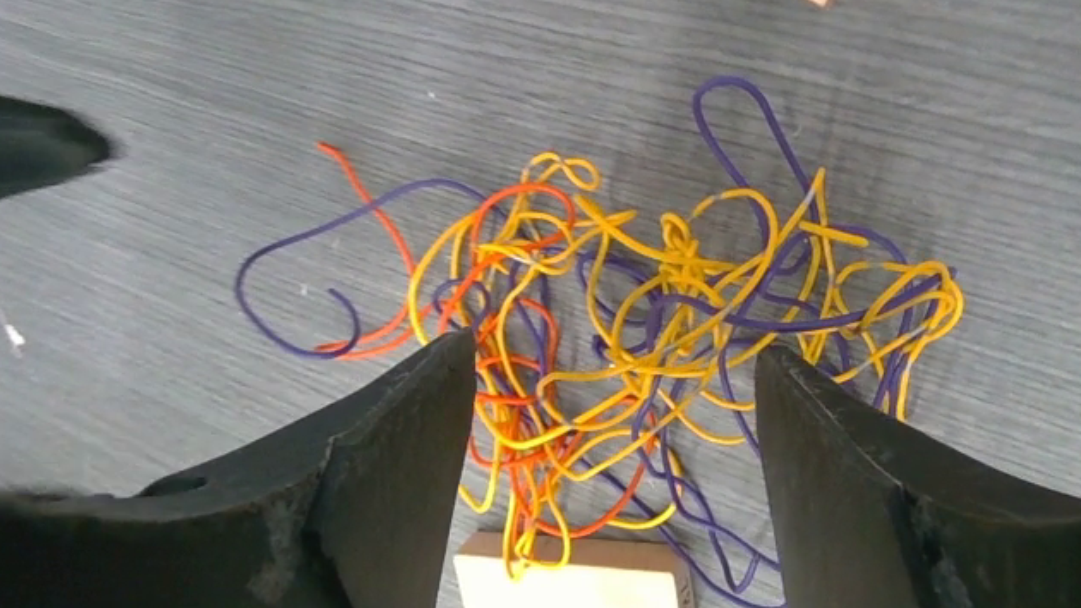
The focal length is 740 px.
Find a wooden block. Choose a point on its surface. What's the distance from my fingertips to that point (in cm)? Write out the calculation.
Where the fingertips would meet: at (611, 358), depth ≈ 14.9 cm
Wooden block: at (620, 593), depth ≈ 21.9 cm
Forward = object depth - fingertip depth = 21.9 - 14.9 = 7.0 cm
Right of the fingertips ≈ 0.1 cm
Down from the fingertips ≈ 7.8 cm
Distance = √(forward² + right² + down²) = √(7.0² + 0.1² + 7.8²) = 10.5 cm
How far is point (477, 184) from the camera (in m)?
0.22
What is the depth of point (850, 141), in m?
0.18
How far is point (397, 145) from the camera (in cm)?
22.7
